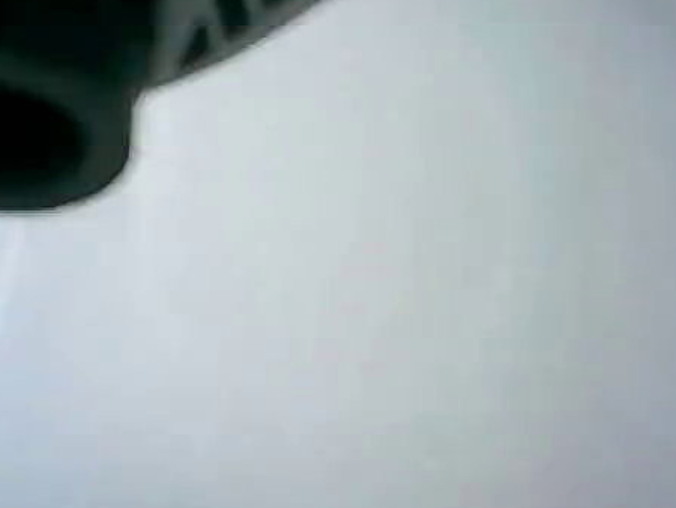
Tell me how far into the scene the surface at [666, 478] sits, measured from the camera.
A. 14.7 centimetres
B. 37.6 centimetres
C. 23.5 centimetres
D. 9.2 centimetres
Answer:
C. 23.5 centimetres
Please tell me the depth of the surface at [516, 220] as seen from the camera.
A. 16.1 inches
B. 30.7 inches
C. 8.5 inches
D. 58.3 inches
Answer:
C. 8.5 inches
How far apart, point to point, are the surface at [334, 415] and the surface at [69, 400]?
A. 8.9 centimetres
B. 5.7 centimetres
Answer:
A. 8.9 centimetres
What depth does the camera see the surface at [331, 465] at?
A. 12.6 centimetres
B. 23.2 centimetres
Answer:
B. 23.2 centimetres
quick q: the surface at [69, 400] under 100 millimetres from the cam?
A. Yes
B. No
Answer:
B. No
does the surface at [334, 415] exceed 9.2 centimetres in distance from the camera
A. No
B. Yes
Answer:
B. Yes
